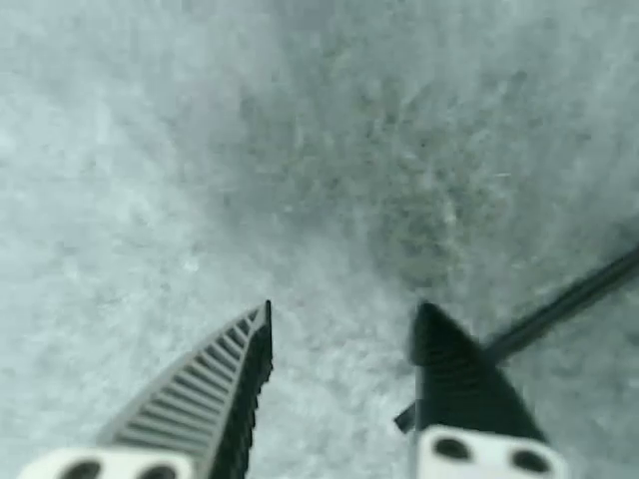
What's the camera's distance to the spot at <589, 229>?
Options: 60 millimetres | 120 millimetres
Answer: 120 millimetres
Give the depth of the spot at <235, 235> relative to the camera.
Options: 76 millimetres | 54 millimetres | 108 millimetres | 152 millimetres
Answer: 152 millimetres
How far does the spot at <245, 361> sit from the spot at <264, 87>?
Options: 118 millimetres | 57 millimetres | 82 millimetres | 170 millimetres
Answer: 82 millimetres
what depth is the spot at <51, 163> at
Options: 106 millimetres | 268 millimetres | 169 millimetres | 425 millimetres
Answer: 169 millimetres
